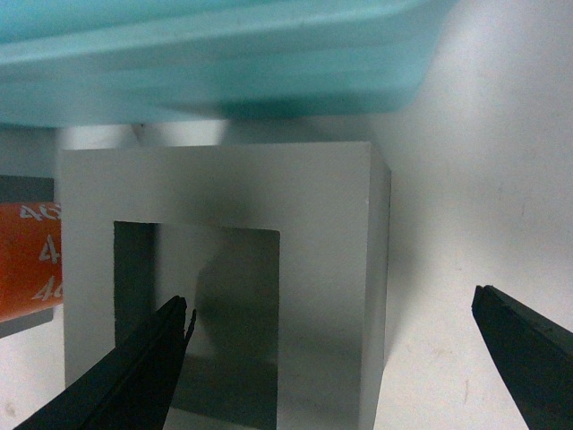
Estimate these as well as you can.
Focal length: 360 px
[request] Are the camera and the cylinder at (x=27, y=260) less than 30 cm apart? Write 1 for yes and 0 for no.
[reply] 1
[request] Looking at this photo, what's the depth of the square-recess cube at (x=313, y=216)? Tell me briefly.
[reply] Roughly 8.3 cm from the viewpoint.
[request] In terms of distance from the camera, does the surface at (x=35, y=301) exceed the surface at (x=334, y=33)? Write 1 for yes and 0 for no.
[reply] 1
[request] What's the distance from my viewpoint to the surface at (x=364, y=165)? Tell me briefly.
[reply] About 7.8 cm from the camera.
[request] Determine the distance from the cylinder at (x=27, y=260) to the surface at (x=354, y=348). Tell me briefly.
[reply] Roughly 12.6 cm in a straight line.
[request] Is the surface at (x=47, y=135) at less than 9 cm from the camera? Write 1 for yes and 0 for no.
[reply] 0
